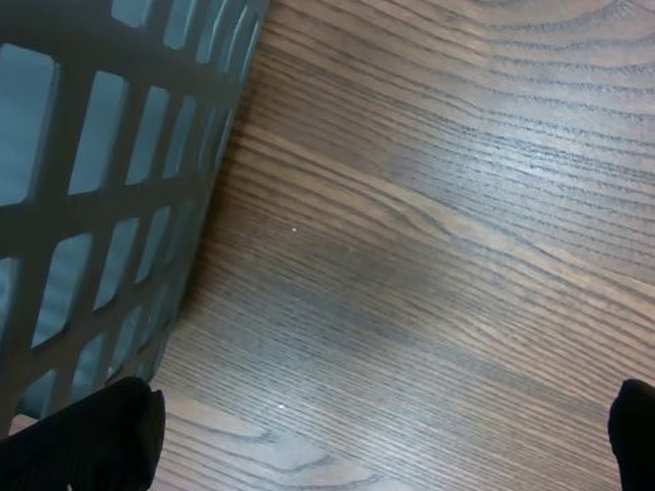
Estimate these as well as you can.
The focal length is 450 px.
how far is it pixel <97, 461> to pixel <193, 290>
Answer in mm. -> 184 millimetres
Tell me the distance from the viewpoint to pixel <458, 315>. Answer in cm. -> 24.1 centimetres
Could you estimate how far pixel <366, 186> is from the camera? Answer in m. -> 0.236 metres
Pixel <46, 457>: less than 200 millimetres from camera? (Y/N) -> Y
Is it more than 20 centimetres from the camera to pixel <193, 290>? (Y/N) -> Y
